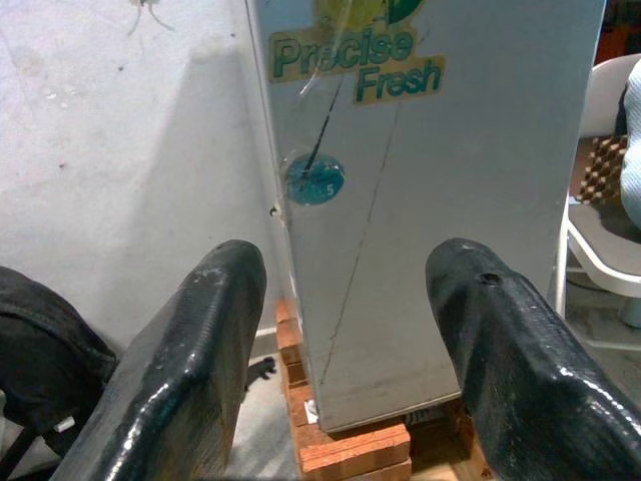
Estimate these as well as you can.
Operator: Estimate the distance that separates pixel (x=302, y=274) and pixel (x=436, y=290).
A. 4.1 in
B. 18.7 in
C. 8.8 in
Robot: B
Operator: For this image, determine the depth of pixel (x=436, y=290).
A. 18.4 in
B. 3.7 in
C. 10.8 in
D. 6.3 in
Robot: B
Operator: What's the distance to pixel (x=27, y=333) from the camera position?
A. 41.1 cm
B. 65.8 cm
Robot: B
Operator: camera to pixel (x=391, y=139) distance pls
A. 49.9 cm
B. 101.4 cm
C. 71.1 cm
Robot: A
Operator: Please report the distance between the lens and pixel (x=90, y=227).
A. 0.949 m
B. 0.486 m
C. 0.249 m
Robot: A
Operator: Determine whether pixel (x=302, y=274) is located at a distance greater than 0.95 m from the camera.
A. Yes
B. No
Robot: B
